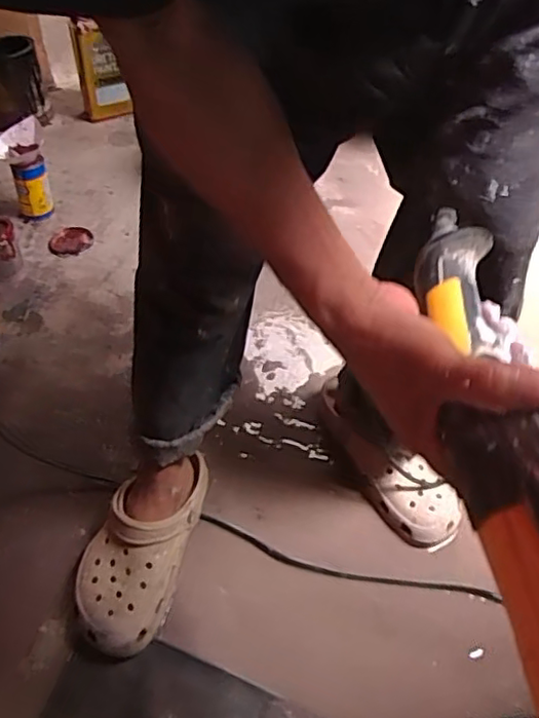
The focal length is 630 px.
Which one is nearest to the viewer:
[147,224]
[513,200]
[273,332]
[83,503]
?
[513,200]

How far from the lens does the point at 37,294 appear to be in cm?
115.2

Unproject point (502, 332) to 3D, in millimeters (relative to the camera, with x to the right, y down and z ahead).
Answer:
(139, -18, 389)

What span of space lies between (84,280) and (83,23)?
0.74 m

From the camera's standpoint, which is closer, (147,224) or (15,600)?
(147,224)

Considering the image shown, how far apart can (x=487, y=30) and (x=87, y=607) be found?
2.332ft

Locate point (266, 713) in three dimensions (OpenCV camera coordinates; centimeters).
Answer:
(-0.6, 37.8, 72.3)

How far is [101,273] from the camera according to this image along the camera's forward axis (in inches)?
47.01

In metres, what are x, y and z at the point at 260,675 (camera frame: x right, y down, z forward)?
(-0.014, 0.367, 0.782)

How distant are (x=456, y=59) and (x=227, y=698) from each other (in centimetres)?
68.0

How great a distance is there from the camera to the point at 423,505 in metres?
0.85

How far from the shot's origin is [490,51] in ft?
1.60

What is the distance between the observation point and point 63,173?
142.4cm

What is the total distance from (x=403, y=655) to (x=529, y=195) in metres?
0.56

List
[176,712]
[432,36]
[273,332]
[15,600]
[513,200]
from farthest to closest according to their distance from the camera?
[273,332]
[15,600]
[176,712]
[513,200]
[432,36]

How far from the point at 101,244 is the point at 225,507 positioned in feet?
2.13

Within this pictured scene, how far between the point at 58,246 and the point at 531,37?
3.308ft

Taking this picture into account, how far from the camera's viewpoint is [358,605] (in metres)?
0.83

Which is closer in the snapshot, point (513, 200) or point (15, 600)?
point (513, 200)

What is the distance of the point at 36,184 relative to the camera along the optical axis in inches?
49.90

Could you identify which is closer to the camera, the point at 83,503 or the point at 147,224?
the point at 147,224

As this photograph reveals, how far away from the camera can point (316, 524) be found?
2.924 feet

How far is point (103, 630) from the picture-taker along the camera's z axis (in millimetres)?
723
